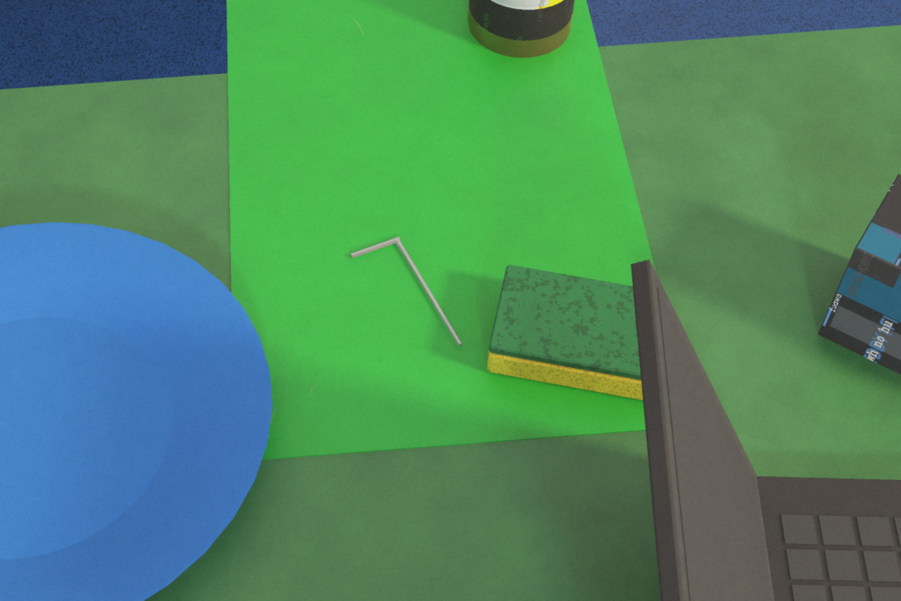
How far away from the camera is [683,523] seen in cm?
48.9

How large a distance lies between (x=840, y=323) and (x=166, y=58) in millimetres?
1262

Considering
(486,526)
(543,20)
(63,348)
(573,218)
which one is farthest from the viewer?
(543,20)

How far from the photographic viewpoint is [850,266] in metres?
0.709

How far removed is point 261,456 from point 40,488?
113 mm

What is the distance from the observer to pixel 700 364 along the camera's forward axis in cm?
60.8

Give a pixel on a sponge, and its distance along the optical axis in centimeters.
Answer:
(566,332), 72.3 centimeters

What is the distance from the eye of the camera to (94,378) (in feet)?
2.363

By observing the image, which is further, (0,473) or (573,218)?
(573,218)

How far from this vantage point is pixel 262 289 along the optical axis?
76.4 centimetres

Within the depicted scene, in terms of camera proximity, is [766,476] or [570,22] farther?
[570,22]

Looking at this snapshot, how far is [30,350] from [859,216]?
486 mm

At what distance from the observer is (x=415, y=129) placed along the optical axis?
33.24 inches

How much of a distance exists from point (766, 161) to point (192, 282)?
35.9 centimetres

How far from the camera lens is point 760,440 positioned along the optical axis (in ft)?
2.351

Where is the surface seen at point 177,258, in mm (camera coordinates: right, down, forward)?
(-151, -23, 750)

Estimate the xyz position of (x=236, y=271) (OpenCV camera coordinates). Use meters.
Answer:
(-0.122, -0.017, 0.772)

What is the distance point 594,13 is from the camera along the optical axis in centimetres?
189.1
